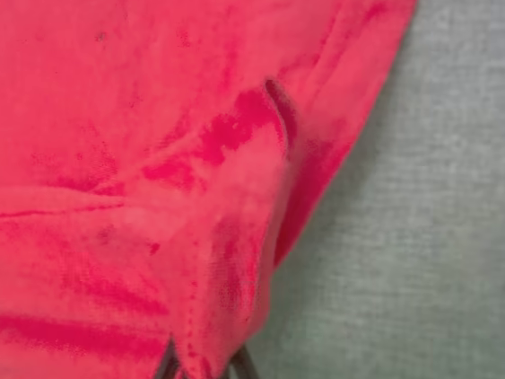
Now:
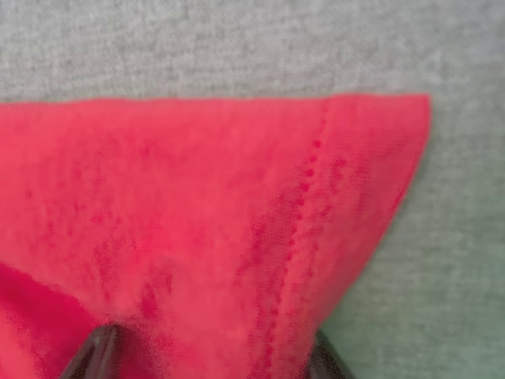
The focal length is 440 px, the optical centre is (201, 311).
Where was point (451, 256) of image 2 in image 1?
[448, 153]
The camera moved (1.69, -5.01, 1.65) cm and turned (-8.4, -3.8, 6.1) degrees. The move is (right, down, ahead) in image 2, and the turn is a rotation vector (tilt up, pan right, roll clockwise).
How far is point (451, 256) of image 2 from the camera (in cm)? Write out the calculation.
Same point in image 1: (448, 153)
Lens distortion: small
With the camera's turn undone = (448, 153) rotated by (8.4, 3.8, -6.1) degrees = (484, 36)
Parallax in y = 36 - 256 = -220 px
Pixels from centre = 36 - 311 = -275 px
Depth = (focal length * move down - pixels from centre * move ahead) / parallax = (440 * (-5.01) - (-275) * 1.65) / (-220) = (-2204.4 - (-453.75)) / (-220) = -1750.65 / (-220) = 8.0 cm
